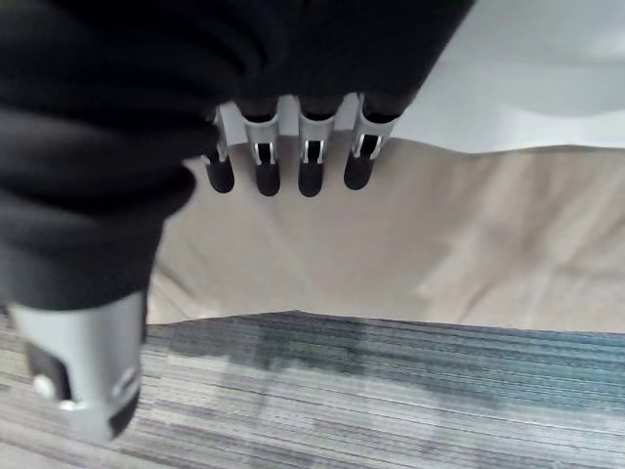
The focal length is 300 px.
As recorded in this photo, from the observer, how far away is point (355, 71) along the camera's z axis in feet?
0.249

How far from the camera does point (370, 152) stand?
0.138m

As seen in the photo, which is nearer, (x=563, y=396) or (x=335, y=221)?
(x=335, y=221)

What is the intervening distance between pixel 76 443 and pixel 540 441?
0.741 meters

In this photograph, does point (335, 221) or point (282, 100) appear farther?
point (335, 221)

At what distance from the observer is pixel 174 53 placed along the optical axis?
5.3cm

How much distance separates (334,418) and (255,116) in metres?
0.485

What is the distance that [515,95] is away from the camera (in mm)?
117

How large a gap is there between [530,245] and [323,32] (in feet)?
0.659

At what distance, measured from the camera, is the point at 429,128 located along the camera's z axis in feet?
0.455

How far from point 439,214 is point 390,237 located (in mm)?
36

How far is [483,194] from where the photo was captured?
0.170 metres

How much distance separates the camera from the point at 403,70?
0.260 ft

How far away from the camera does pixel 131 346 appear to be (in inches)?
2.96

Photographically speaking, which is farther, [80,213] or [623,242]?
[623,242]

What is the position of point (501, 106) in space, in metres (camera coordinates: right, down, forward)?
(0.078, -0.059, 0.122)

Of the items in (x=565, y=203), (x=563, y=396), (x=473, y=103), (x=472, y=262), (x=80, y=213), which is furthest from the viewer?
(x=563, y=396)

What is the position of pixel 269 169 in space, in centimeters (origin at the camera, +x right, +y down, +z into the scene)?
(-2.0, -4.5, 16.6)

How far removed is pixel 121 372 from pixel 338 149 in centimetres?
13.1

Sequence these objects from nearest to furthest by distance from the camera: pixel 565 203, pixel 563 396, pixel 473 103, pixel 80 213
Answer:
pixel 80 213 < pixel 473 103 < pixel 565 203 < pixel 563 396

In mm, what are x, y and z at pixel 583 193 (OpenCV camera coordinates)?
(146, -31, 160)

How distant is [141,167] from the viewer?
61 millimetres

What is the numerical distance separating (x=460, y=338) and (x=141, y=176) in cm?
54.5
